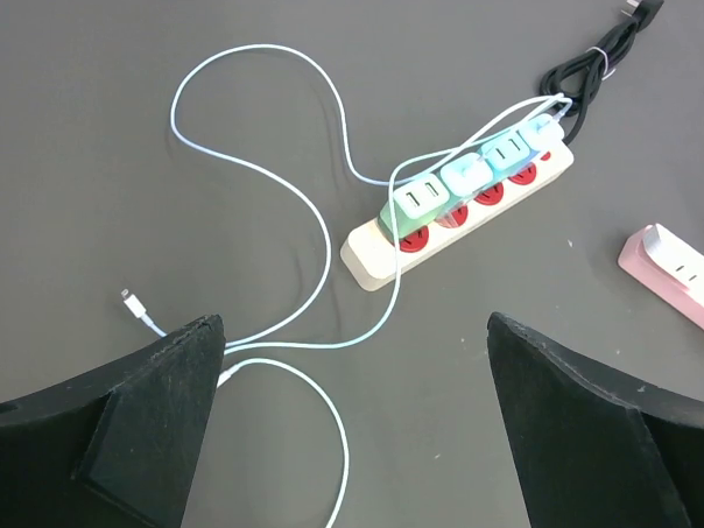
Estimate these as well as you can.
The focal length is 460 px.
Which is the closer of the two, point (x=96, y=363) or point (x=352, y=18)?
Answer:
point (x=96, y=363)
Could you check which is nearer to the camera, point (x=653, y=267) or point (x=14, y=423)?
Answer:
point (x=14, y=423)
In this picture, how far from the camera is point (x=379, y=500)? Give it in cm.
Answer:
31.3
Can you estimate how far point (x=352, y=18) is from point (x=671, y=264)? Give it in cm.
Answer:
38.8
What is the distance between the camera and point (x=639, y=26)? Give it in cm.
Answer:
57.0
